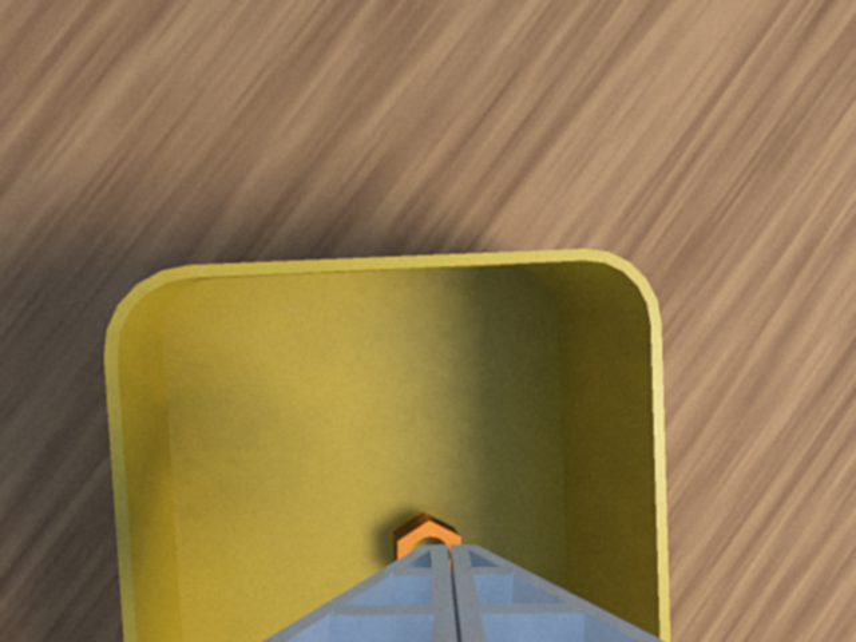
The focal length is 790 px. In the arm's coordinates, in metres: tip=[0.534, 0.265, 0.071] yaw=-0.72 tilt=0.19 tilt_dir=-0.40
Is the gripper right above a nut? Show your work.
Nut: at (420, 531)
Going straight down, the gripper lands at: (402, 482)
Error right in the picture: about 0.003 m
Error up in the picture: about -0.011 m
Picture right, in the arm's axes = (cos(yaw), sin(yaw)) = (cos(-0.72), sin(-0.72)) = (0.752, -0.659)
Picture up, in the arm's axes = (-sin(yaw), cos(yaw)) = (0.659, 0.752)
Move = error right * picture right + error up * picture up = 0.003 * (0.752, -0.659) + (-0.011) * (0.659, 0.752) = (-0.005, -0.010) m
Goal = tip + move = (0.534, 0.265) + (-0.005, -0.010) = (0.529, 0.255) m
Distance to move = sqrt((-0.005)^2 + (-0.010)^2) = 0.011 m
Lined up (within 0.02 m)? 0.011 < 0.02, so yes
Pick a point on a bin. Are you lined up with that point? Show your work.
Bin: at (383, 431)
Going straight down, the gripper lands at: (402, 482)
Error right in the picture: about -0.005 m
Error up in the picture: about 0.014 m
Picture right, in the arm's axes = (cos(yaw), sin(yaw)) = (cos(-0.72), sin(-0.72)) = (0.752, -0.659)
Picture up, in the arm's axes = (-sin(yaw), cos(yaw)) = (0.659, 0.752)
Move = error right * picture right + error up * picture up = -0.005 * (0.752, -0.659) + 0.014 * (0.659, 0.752) = (0.005, 0.014) m
Goal = tip + move = (0.534, 0.265) + (0.005, 0.014) = (0.539, 0.279) m
Distance to move = sqrt(0.005^2 + 0.014^2) = 0.015 m
Lined up (within 0.02 m)? 0.015 < 0.02, so yes
